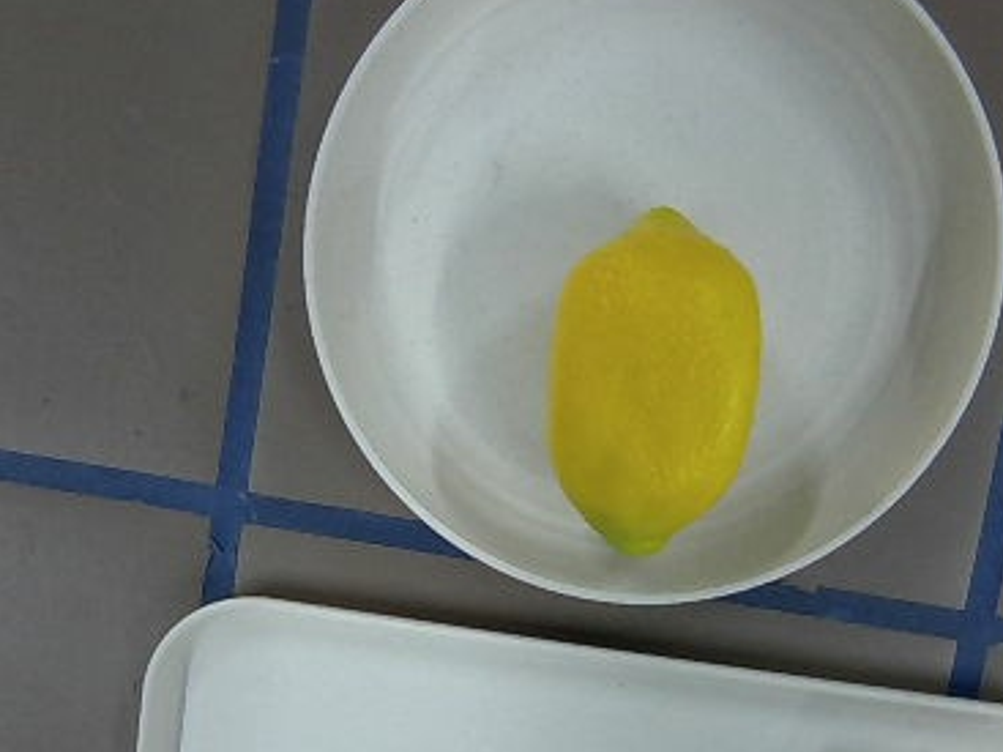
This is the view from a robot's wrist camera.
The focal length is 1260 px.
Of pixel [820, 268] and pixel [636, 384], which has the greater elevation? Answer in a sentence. Of pixel [820, 268] and pixel [636, 384], pixel [636, 384] is higher.
